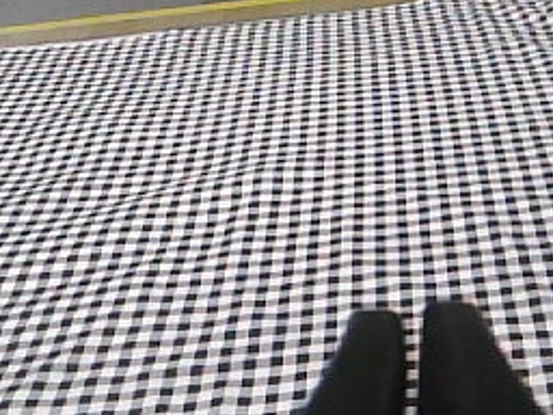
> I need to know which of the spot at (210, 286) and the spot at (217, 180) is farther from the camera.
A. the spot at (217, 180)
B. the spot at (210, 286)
A.
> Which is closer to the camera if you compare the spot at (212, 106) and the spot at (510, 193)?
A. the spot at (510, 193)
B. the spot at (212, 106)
A.
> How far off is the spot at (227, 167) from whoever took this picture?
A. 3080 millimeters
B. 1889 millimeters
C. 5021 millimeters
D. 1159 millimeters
D.
